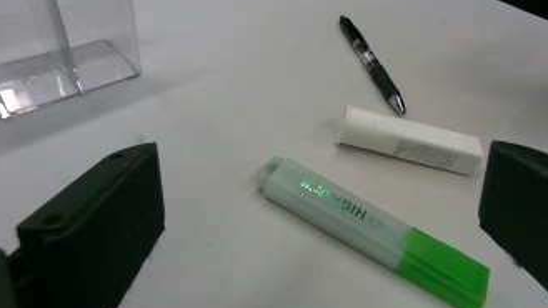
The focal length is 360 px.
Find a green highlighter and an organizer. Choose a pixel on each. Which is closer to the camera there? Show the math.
Green highlighter: pixel (418, 257), depth: about 16.6 cm
Organizer: pixel (39, 40), depth: about 19.8 cm
Comparison: 16.6 < 19.8
Answer: green highlighter
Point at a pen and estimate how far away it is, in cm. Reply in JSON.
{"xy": [372, 65], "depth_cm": 30.0}
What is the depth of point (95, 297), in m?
0.063
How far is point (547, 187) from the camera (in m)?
0.071
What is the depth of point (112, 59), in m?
0.235
